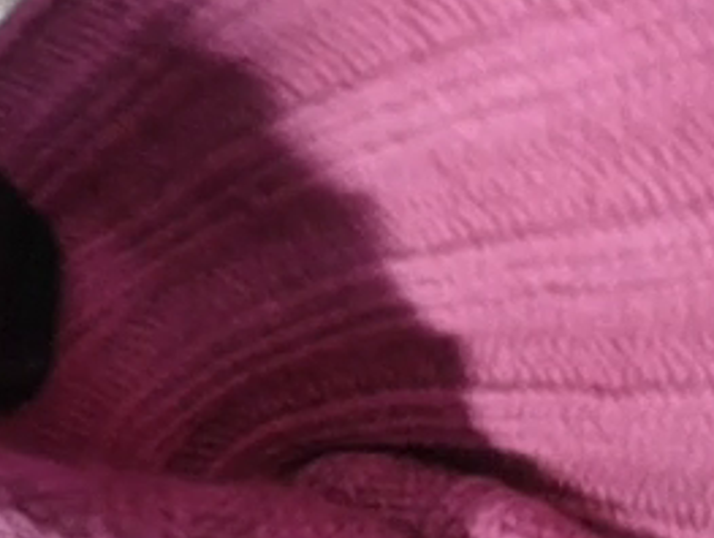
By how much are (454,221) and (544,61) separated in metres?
0.013

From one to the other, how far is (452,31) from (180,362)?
3.4 centimetres

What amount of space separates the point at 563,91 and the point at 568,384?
2.0cm

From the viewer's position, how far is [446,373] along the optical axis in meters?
0.069

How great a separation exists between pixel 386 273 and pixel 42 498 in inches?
1.16

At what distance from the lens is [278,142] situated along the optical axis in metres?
0.069

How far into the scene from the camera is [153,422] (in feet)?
0.241

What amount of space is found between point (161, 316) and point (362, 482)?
0.069 ft

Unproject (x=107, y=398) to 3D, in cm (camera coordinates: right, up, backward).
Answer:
(-2.0, -1.0, -7.1)

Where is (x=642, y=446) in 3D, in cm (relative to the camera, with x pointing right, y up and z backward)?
(2.0, -1.2, -6.1)

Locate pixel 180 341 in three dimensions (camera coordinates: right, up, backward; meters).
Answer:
(-0.014, -0.006, -0.074)

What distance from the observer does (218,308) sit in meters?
0.074

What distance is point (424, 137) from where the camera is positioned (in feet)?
0.206

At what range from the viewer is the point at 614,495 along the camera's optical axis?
0.063 m

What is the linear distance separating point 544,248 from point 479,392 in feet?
0.042

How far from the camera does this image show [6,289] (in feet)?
0.200

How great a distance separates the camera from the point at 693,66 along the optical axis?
52 mm

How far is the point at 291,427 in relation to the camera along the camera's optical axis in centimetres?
7.5
